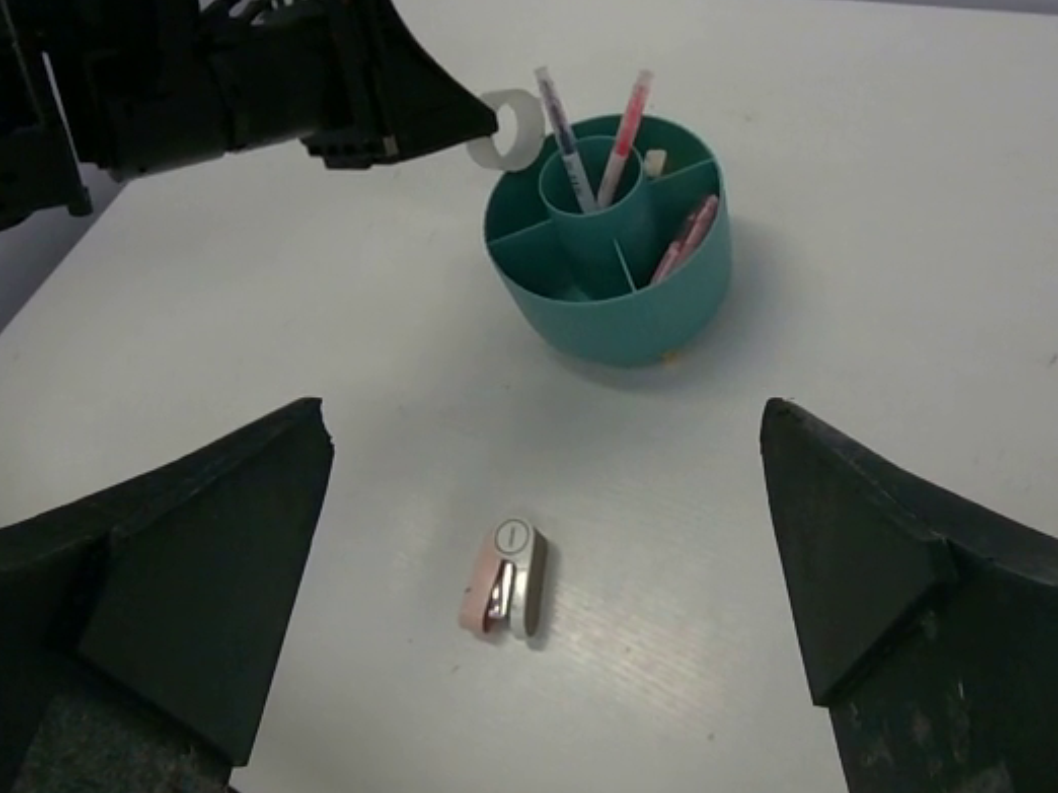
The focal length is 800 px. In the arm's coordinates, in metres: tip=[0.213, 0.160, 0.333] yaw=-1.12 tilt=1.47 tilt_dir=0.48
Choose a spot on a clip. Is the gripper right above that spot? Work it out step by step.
Clip: pixel (503, 593)
Where the gripper would land: (740, 697)
Error right in the image ≈ -0.122 m
Error up in the image ≈ 0.055 m
Image right, in the arm's axes = (cos(yaw), sin(yaw)) = (cos(-1.12), sin(-1.12)) = (0.436, -0.900)
Image up, in the arm's axes = (-sin(yaw), cos(yaw)) = (0.900, 0.436)
Move = error right * image right + error up * image up = -0.122 * (0.436, -0.900) + 0.055 * (0.900, 0.436) = (-0.004, 0.134) m
New position = tip + move = (0.213, 0.160) + (-0.004, 0.134) = (0.209, 0.294) m
Length of the move = sqrt((-0.004)^2 + 0.134^2) = 0.134 m
Lined up (within 0.02 m)? 0.134 >= 0.02, so no
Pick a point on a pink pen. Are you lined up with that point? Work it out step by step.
Pink pen: pixel (639, 100)
Where the gripper would land: (740, 697)
Error right in the image ≈ -0.007 m
Error up in the image ≈ 0.273 m
Image right, in the arm's axes = (cos(yaw), sin(yaw)) = (cos(-1.12), sin(-1.12)) = (0.436, -0.900)
Image up, in the arm's axes = (-sin(yaw), cos(yaw)) = (0.900, 0.436)
Move = error right * image right + error up * image up = -0.007 * (0.436, -0.900) + 0.273 * (0.900, 0.436) = (0.243, 0.125) m
New position = tip + move = (0.213, 0.160) + (0.243, 0.125) = (0.456, 0.285) m
Length of the move = sqrt(0.243^2 + 0.125^2) = 0.273 m
Lined up (within 0.02 m)? 0.273 >= 0.02, so no
